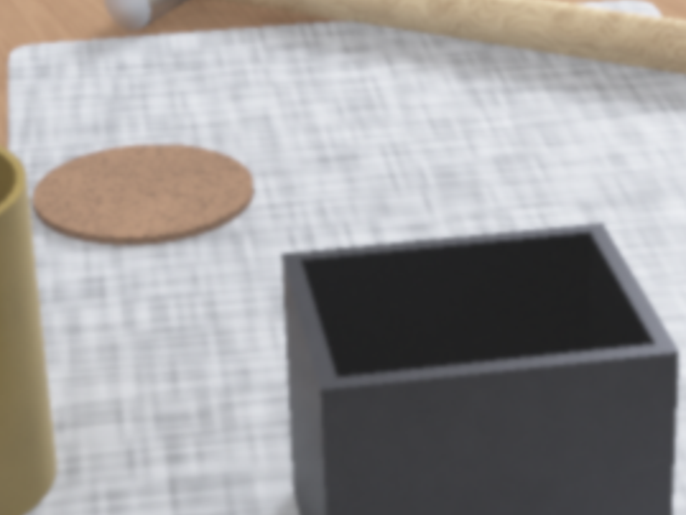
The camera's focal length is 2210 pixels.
(1) how far behind the coaster seen at <144, 195>, depth-wise, is the hammer seen at <404, 6> (millimetres)? Format: JSON
Solution: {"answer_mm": 153}
(2) how far behind the bin seen at <480, 444>, depth-wise, is the point at <682, 460> (millimetres)? Format: JSON
Solution: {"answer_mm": 107}
(3) how far behind the point at <406, 376>, depth-wise, is the point at <271, 447> (millimetres)? Format: JSON
Solution: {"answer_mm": 134}
(4) how far behind the point at <424, 248>, depth-wise, is the point at <174, 70> (millimetres)? Format: JSON
Solution: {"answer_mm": 371}
(5) Please compute the straight-line distance between the point at <271, 447> and the coaster seen at <144, 195>. Give it in millimetres. Format: JSON
Solution: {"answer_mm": 204}
